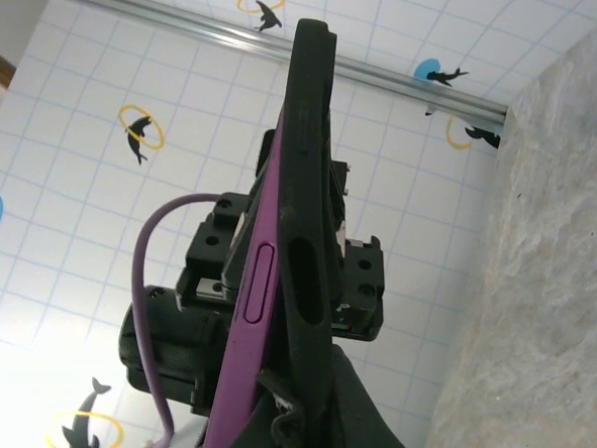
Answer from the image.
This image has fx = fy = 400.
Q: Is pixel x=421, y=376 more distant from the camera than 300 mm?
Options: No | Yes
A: Yes
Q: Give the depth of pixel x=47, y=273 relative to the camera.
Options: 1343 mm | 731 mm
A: 731 mm
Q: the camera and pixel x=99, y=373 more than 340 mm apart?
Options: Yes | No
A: Yes
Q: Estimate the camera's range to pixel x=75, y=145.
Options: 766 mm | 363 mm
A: 766 mm
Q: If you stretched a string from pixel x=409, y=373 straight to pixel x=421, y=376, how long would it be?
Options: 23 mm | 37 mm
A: 23 mm
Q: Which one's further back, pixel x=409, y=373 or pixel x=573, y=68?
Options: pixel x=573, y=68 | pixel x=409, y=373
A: pixel x=409, y=373
